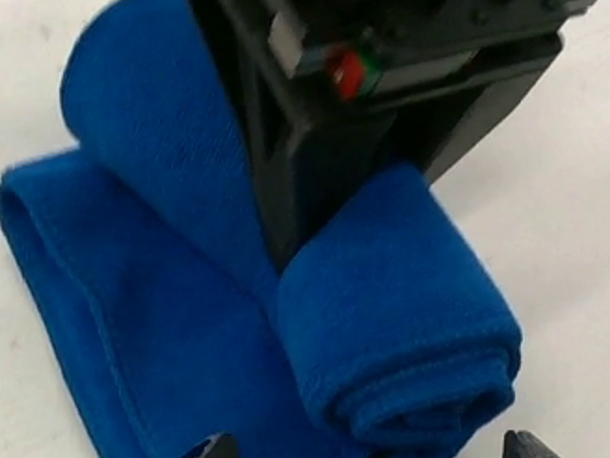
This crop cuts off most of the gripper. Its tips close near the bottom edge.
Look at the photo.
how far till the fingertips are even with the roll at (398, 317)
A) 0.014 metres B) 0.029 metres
B
